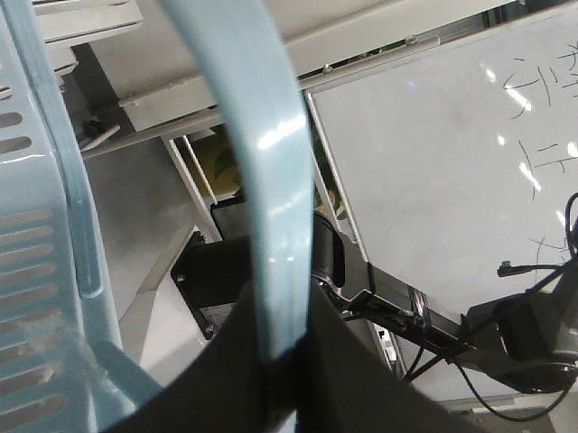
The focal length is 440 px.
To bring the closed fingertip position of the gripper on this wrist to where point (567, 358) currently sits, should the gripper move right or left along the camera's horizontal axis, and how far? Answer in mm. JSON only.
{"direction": "right", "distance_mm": 284}

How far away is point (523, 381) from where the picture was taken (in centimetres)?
46.5

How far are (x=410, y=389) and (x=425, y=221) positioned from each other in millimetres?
1152

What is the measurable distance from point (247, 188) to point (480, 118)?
1.082 metres

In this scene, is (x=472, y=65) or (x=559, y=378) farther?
(x=472, y=65)

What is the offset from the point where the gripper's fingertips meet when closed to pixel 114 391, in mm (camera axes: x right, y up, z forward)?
(-74, -59, 82)

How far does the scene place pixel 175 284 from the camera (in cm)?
46.6

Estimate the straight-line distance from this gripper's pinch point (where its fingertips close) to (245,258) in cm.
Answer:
32.9

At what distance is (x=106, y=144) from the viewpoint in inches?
51.29

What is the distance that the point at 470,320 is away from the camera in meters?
0.509

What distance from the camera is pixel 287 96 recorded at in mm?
72

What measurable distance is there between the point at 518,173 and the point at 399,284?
2.444 feet

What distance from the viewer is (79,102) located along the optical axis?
1.453m

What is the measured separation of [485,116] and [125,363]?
1.020 meters

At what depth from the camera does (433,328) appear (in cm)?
47.4

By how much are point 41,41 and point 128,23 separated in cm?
91.3

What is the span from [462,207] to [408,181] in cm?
15.2

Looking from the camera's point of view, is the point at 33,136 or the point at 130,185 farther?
the point at 130,185

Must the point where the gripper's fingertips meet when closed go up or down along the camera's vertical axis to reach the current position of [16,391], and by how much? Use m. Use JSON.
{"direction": "down", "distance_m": 0.055}

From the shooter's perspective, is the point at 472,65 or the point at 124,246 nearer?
the point at 472,65

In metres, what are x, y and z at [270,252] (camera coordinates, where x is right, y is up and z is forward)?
(-0.001, -0.010, 0.078)

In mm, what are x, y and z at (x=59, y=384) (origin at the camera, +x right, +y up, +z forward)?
(-97, -85, 199)

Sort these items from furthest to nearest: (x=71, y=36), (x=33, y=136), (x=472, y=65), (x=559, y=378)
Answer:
(x=472, y=65) > (x=71, y=36) > (x=559, y=378) > (x=33, y=136)

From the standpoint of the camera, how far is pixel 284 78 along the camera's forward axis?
0.071 metres

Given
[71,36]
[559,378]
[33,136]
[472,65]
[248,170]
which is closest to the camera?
[248,170]

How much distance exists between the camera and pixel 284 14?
130.1 cm

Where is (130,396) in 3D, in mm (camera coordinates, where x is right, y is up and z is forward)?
(-65, -89, 197)
